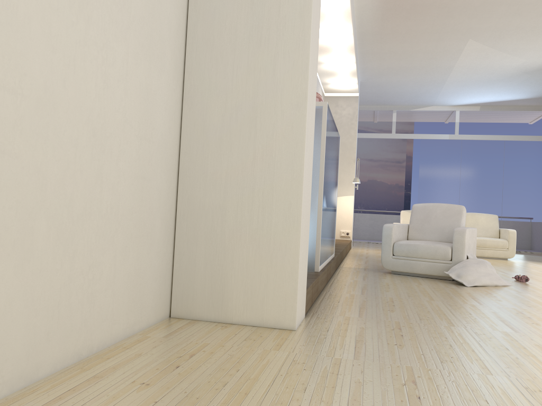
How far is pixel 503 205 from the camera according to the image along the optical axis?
11.6m

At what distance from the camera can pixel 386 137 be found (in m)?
12.2

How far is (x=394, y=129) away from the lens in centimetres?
1213

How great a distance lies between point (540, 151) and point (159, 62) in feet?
37.8

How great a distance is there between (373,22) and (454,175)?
599 cm

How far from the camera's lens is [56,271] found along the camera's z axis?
1676 mm

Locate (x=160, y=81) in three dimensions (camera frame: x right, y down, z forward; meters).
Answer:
(-0.57, -0.62, 2.40)

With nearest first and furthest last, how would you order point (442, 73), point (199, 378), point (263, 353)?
point (199, 378)
point (263, 353)
point (442, 73)

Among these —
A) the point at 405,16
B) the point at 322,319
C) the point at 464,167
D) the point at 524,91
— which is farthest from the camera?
the point at 464,167

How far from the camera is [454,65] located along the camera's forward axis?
28.9 feet

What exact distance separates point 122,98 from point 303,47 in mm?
1031

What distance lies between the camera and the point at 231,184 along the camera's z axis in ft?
8.53

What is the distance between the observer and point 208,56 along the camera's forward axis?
8.71 ft

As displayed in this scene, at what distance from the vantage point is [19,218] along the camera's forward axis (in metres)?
1.49

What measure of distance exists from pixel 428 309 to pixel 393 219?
1011cm

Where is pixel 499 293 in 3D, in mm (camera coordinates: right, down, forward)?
(2079, 826, 4274)

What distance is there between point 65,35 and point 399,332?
7.04 feet

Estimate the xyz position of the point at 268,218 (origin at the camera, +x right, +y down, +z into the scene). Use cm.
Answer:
(-1, 8, 255)

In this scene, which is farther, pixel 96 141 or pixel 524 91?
pixel 524 91

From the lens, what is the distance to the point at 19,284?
150cm

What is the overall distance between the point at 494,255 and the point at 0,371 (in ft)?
28.6

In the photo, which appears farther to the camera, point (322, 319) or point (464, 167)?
point (464, 167)

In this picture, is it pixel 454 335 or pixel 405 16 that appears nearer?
pixel 454 335
